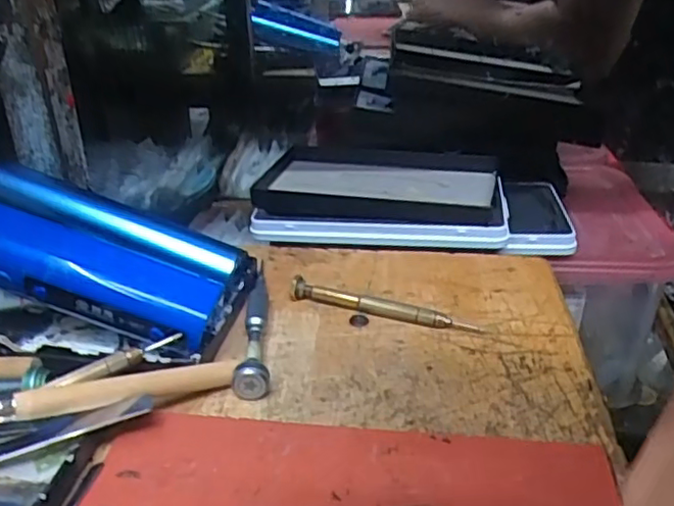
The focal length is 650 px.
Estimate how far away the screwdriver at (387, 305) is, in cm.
35.9
